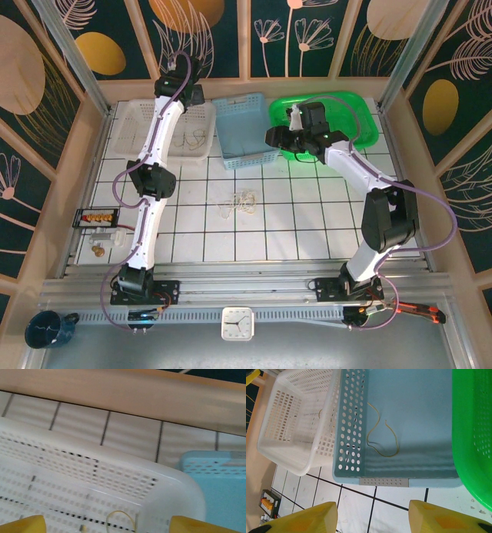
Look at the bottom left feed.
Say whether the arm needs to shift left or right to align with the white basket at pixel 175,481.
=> To center on the white basket at pixel 175,481, the arm must translate right.
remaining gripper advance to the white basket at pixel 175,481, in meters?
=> Measured along the approach axis, the fingertips are short of the white basket at pixel 175,481 by 0.089 m.
